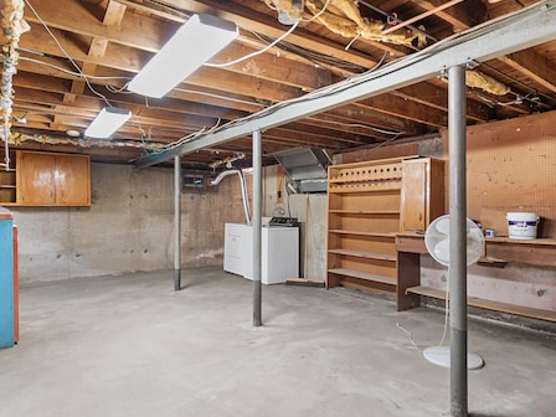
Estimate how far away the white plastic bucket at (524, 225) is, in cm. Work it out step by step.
Edge pixels: (506, 221), (539, 221)
Actual size ~ 30.9 cm
Apparent size = 539 - 506 = 33 px
Focal length ~ 380 px
Depth = focal length * actual size / apparent size = 380 * 30.9 / 33 = 355.8 cm
